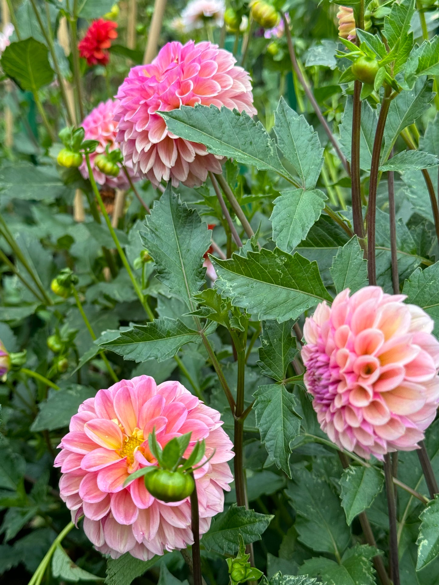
Quick one: depth of the round green dahlia bud @ (169,485) in centimetres? -> 36.3 centimeters.
Quick one: depth of the thin green stalk @ (375,185) in centimetres? -> 44.6 centimeters.
Quick one: depth of the serrated green leaf @ (226,134) in centimetres? -> 47.2 centimeters.
Quick one: depth of the dahlia flower head @ (126,453) in centimetres? -> 46.1 centimeters.
Quick one: depth of the red dahlia flower @ (97,41) in centimetres? -> 94.8 centimeters.
